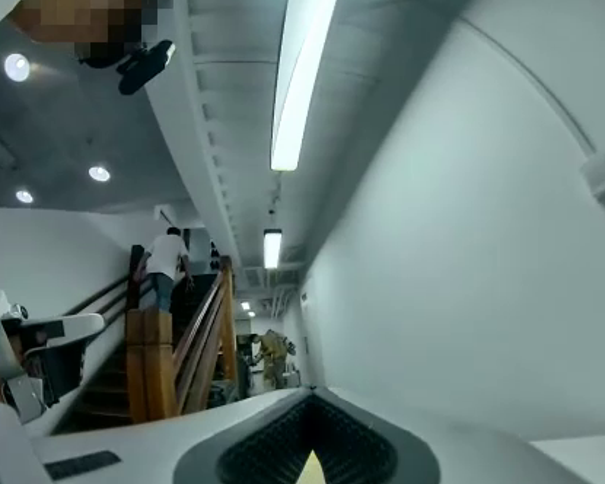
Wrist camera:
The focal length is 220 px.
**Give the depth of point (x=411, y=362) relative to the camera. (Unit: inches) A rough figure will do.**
39 in.

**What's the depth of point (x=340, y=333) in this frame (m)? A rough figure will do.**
2.08 m.

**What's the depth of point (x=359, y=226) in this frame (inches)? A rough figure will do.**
67 in.

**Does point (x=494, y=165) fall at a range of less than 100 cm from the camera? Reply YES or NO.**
YES.

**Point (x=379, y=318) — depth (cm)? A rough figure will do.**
135 cm.

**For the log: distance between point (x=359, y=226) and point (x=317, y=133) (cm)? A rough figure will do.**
83 cm.

